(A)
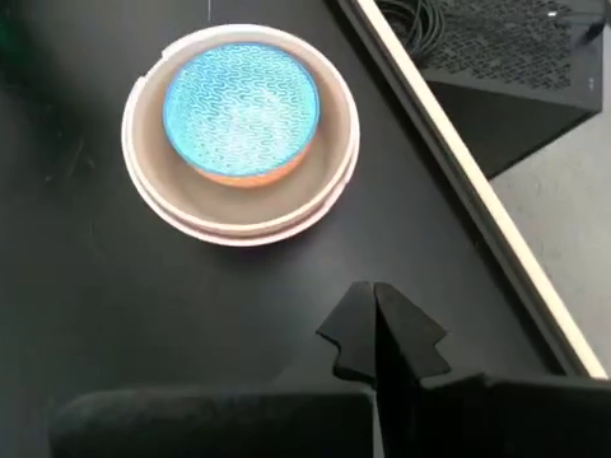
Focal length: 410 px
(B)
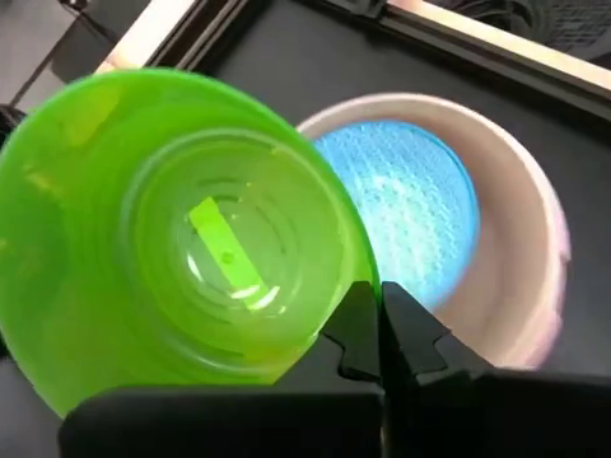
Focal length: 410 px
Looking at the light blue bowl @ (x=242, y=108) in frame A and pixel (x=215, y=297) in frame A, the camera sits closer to the light blue bowl @ (x=242, y=108) in frame A.
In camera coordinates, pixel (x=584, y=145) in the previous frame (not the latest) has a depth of 1.35 m.
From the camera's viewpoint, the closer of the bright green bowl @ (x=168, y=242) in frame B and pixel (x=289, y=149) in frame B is pixel (x=289, y=149) in frame B.
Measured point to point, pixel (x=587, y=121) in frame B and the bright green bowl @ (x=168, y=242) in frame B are 0.31 m apart.
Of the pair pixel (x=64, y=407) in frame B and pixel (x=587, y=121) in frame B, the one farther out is pixel (x=587, y=121) in frame B.
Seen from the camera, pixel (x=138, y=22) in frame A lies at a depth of 0.47 m.
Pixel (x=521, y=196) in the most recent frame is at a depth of 0.21 m.
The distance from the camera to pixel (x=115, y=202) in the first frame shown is 0.42 m.
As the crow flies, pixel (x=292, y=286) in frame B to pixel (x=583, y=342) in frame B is 0.23 m.
